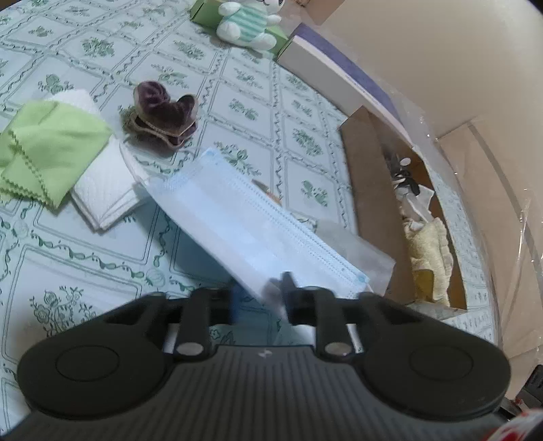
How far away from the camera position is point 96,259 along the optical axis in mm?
129

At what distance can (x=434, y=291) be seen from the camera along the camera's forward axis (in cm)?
28.5

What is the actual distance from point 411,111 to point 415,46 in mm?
400

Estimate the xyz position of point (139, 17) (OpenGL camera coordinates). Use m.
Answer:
(-0.188, 0.296, -0.256)

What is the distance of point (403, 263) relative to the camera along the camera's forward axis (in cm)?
23.2

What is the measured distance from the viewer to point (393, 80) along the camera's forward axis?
1.20 meters

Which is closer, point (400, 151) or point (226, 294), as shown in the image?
point (226, 294)

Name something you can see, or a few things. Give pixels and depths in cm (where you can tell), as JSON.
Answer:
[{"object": "clear wrapper", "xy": [360, 251]}, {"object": "green cloth", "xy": [51, 149]}, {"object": "light blue face mask", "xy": [258, 217], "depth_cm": 19.2}, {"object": "folded white cloth", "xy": [102, 193], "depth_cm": 12.9}, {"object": "purple scrunchie", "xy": [163, 115], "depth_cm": 17.0}]

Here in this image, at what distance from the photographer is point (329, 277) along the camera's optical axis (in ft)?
0.61

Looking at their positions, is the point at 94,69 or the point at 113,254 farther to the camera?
the point at 94,69

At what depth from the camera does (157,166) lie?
0.18 metres

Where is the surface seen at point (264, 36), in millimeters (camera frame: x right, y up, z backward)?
(-2, 310, -358)

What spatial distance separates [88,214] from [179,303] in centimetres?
9.1

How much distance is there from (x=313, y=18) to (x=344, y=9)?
10.58 inches

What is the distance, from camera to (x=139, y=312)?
0.08 m

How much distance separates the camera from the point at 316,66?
0.41 m

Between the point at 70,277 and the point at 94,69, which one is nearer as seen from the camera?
the point at 70,277

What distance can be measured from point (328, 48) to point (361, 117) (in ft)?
0.90
